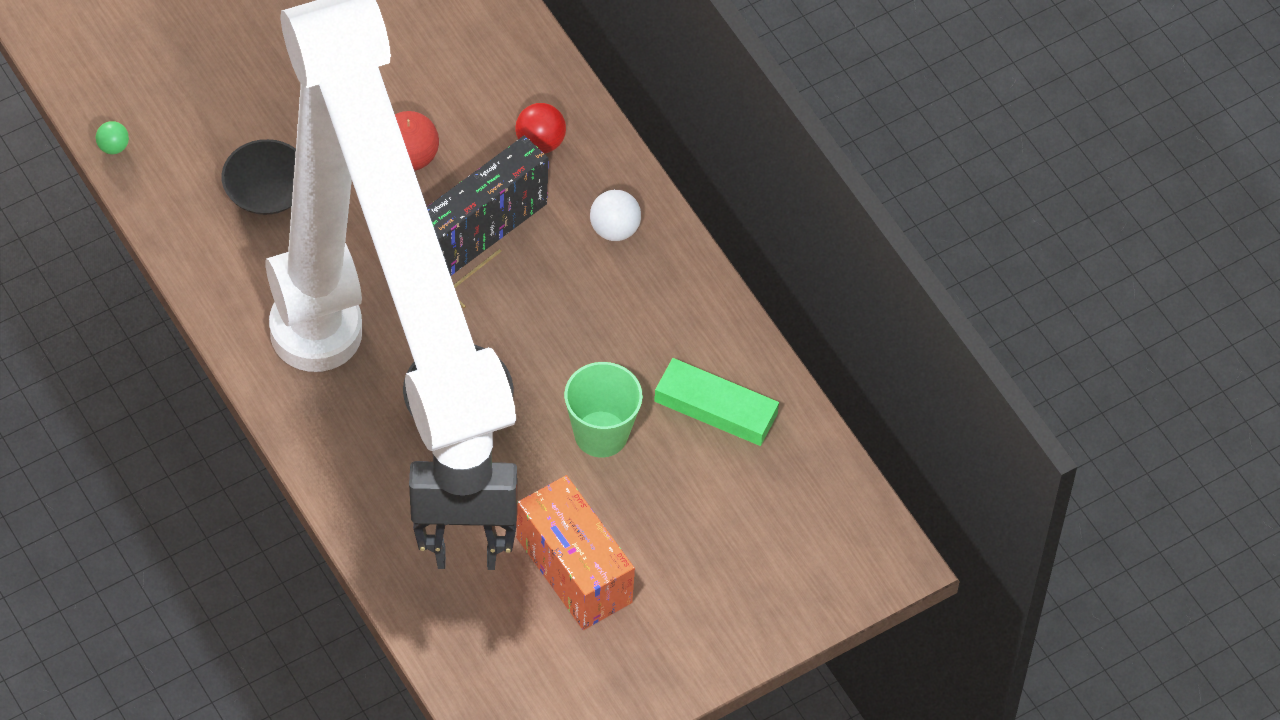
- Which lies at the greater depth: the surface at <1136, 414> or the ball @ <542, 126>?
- The surface at <1136, 414>.
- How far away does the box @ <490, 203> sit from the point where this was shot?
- 477 cm.
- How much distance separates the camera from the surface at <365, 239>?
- 484 cm.
